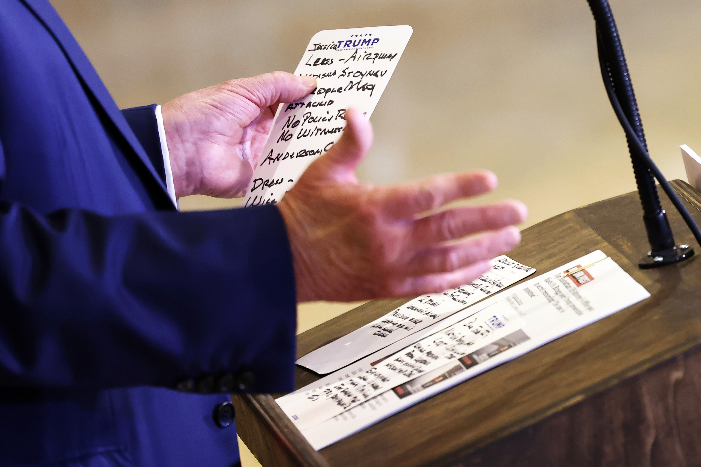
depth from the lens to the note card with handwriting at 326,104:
79.7 cm
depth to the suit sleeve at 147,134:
79.3 cm
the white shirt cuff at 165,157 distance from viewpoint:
78.6 cm
